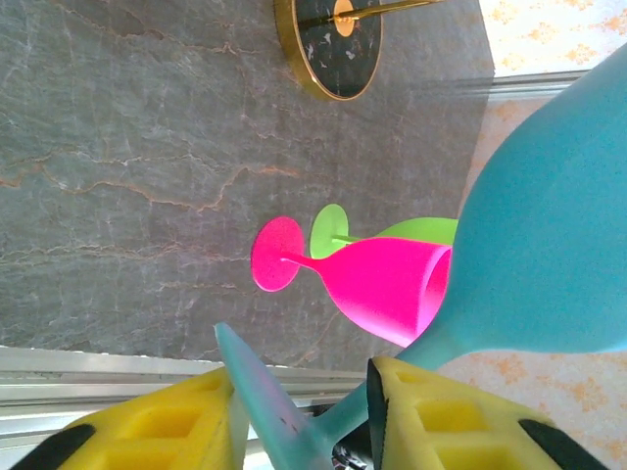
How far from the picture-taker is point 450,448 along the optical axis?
5.7 centimetres

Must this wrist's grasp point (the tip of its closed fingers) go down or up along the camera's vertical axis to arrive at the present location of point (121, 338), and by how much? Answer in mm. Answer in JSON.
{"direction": "down", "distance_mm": 37}

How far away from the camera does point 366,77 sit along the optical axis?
0.419 meters

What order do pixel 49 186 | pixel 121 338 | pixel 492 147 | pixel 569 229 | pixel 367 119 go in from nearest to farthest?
pixel 569 229 < pixel 49 186 < pixel 121 338 < pixel 367 119 < pixel 492 147

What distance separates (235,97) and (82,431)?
0.944 feet

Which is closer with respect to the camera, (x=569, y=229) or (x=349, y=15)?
(x=569, y=229)

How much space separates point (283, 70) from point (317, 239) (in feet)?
0.582

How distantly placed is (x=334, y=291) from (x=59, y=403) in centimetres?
20.4

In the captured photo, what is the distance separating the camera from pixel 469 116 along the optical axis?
78.8 cm

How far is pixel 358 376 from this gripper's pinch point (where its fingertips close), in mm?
520

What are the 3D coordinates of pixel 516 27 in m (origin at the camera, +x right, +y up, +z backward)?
(0.414, 0.414, -0.760)

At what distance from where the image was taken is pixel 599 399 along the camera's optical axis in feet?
2.203

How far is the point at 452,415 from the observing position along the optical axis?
7.0 cm

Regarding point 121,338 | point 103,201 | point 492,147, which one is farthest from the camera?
point 492,147

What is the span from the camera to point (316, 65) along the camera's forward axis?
35.3cm

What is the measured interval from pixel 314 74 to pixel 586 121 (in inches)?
11.77

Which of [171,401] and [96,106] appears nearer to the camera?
[171,401]

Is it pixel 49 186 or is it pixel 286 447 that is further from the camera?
pixel 49 186

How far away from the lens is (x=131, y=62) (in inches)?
9.48

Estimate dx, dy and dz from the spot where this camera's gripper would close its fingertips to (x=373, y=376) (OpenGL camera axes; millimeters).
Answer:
(12, 6, 14)

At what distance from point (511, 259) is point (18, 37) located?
247mm

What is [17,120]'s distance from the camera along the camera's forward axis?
0.200m

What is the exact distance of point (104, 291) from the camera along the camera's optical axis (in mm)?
252

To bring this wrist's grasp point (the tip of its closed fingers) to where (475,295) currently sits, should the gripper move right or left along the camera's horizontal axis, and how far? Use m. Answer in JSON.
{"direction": "right", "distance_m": 0.043}

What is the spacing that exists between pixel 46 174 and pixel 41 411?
0.485 ft

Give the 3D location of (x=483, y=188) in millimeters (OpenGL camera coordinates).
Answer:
(47, 13, -103)

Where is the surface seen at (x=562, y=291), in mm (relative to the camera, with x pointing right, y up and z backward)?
(62, -14, -93)
